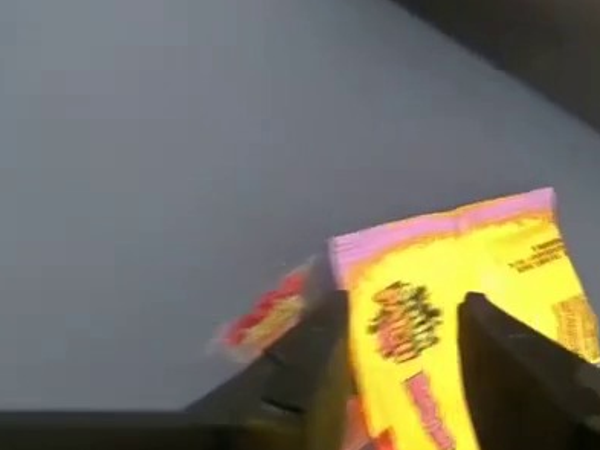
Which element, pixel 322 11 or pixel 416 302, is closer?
pixel 416 302

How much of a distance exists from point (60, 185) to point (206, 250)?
44 mm

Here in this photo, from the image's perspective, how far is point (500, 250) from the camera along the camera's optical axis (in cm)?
14.5

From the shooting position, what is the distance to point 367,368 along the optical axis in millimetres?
132

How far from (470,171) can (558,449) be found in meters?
0.113

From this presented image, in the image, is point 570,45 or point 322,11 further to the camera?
point 322,11

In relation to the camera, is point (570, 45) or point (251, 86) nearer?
point (570, 45)

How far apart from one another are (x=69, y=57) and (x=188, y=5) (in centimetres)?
3.8

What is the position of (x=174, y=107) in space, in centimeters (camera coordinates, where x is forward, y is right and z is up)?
(15.2, -3.6, 3.5)

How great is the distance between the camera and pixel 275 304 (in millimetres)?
147

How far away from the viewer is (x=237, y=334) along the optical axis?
0.145 metres

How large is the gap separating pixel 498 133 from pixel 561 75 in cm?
2.7

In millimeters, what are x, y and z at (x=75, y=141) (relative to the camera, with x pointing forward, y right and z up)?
(148, -63, 24)

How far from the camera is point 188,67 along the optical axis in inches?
6.07

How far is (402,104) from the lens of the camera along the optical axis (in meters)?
0.159

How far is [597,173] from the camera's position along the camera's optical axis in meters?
0.163

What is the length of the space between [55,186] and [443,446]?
0.423ft

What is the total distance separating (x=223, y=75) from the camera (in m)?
0.155

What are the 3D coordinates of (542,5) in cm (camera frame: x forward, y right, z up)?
(12.2, 6.3, 5.8)

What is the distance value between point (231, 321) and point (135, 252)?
0.109 feet

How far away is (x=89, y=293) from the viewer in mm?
143
